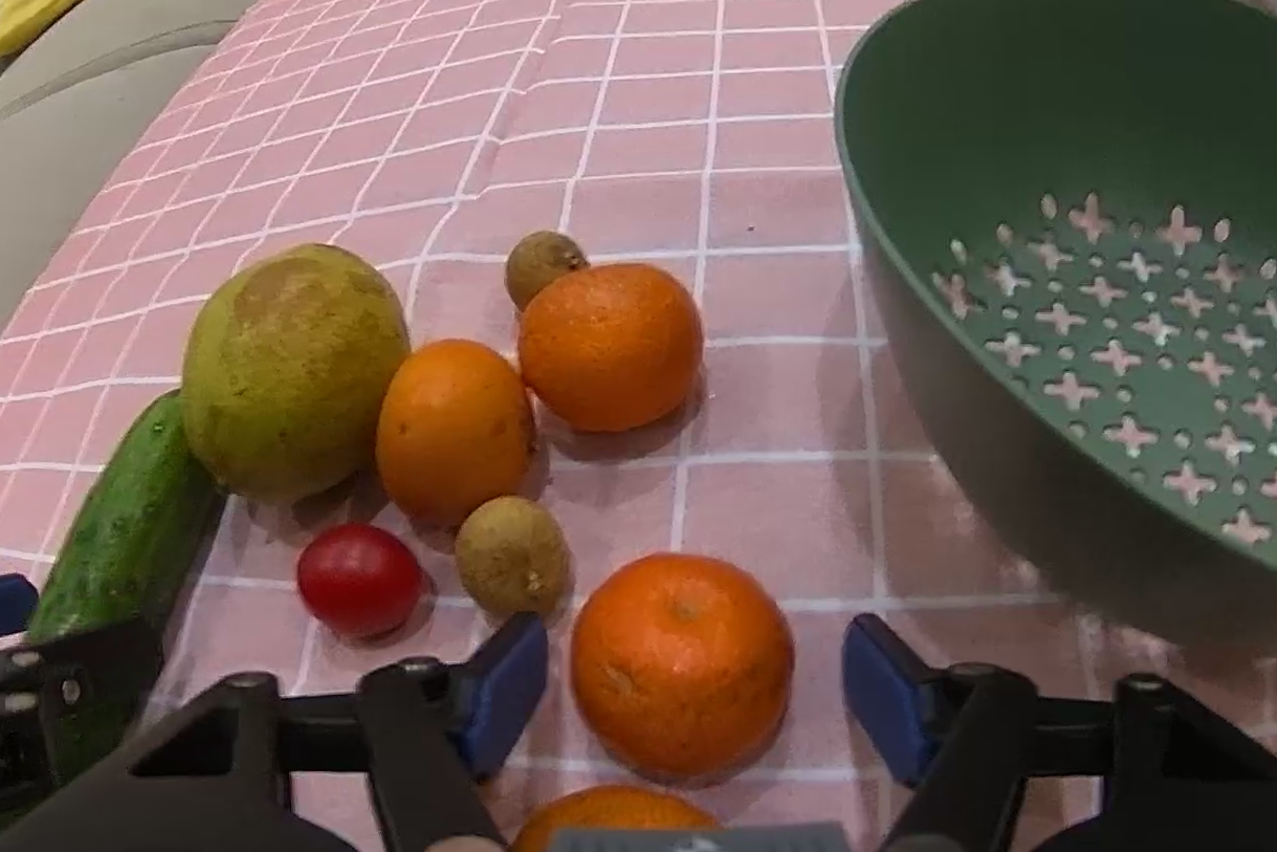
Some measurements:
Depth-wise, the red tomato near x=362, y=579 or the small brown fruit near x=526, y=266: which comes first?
the red tomato
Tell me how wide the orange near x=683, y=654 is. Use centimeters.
approx. 4.1 centimeters
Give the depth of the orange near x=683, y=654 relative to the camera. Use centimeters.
approx. 13.3 centimeters
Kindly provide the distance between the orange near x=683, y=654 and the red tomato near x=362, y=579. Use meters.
approx. 0.080 meters
